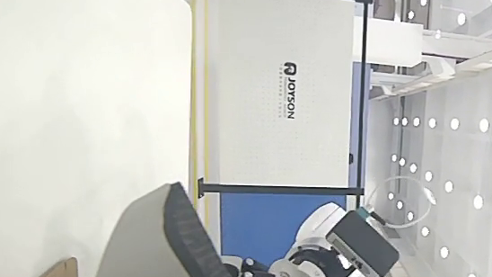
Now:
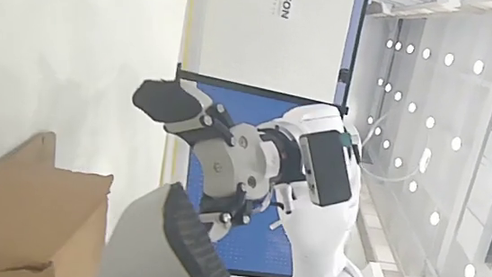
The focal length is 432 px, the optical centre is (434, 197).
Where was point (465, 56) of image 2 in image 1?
[469, 117]
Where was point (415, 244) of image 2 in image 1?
out of view
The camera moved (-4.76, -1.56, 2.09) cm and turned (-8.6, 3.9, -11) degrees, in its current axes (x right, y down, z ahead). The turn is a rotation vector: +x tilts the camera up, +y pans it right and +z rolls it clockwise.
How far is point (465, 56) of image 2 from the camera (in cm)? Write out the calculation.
Same point in image 1: (469, 117)
Lens distortion: small
Corrected for the turn = (469, 117) rotated by (8.6, -3.9, 11) degrees = (462, 54)
Parallax in x = 462 − 465 = -3 px, too small to triangulate
Depth ≈ 690.0 cm
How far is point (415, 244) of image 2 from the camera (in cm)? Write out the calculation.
Same point in image 1: out of view, so can't triangulate
Depth ≈ 742.9 cm
